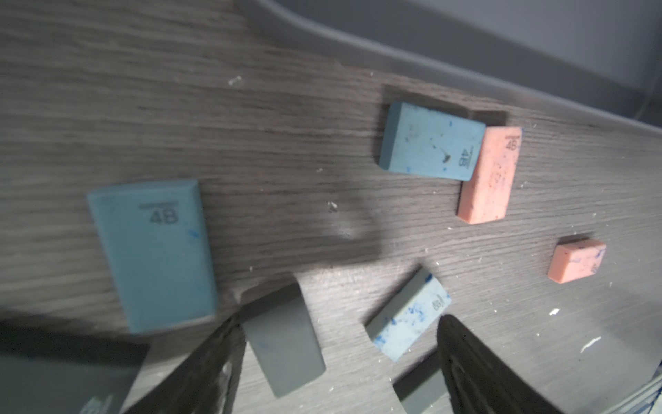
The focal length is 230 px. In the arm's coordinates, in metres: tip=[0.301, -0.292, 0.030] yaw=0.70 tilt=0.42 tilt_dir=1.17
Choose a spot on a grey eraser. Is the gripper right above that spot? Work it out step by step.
Grey eraser: pixel (283, 344)
Where the gripper would land: (325, 306)
Error right in the image ~ -0.022 m
Error up in the image ~ -0.005 m
Image right, in the arm's axes = (cos(yaw), sin(yaw)) = (cos(0.70), sin(0.70)) = (0.765, 0.644)
Image up, in the arm's axes = (-sin(yaw), cos(yaw)) = (-0.644, 0.765)
Move = error right * image right + error up * image up = -0.022 * (0.765, 0.644) + (-0.005) * (-0.644, 0.765) = (-0.014, -0.018) m
New position = tip + move = (0.301, -0.292) + (-0.014, -0.018) = (0.287, -0.310) m
Length of the move = sqrt((-0.014)**2 + (-0.018)**2) = 0.023 m
Lined up (within 0.02 m)? 0.023 >= 0.02, so no
